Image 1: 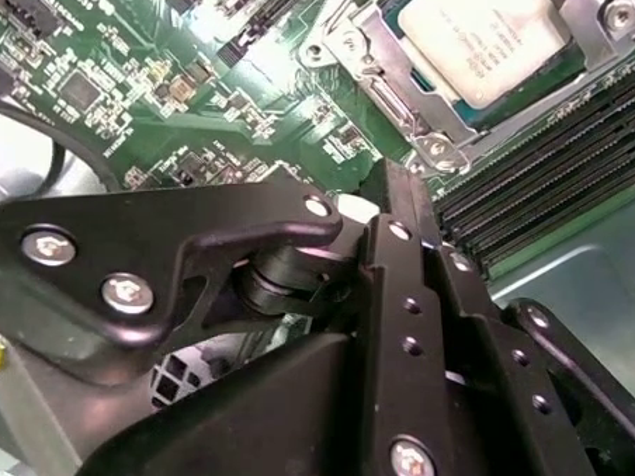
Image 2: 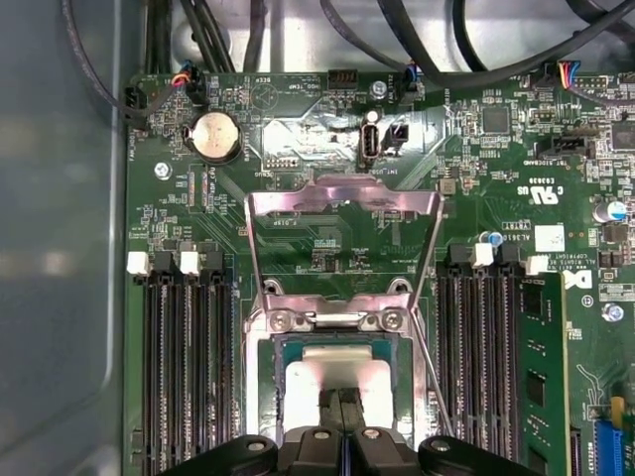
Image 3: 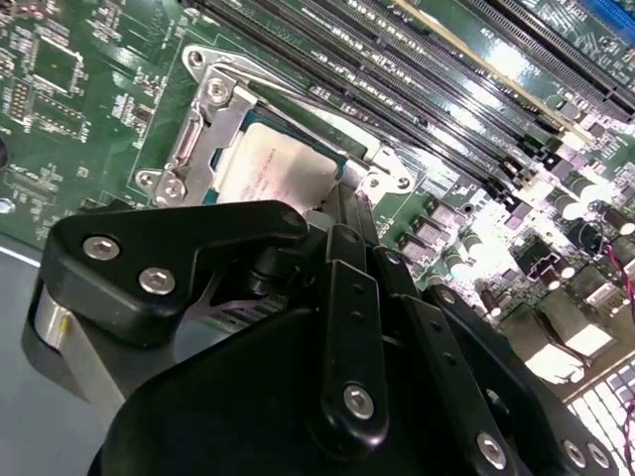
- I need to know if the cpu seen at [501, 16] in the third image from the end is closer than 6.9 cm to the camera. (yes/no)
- No.
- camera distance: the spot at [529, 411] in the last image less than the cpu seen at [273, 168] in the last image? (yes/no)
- Yes.
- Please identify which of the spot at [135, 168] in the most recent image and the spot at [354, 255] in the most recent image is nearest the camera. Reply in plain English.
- The spot at [354, 255] in the most recent image, by the look of it.
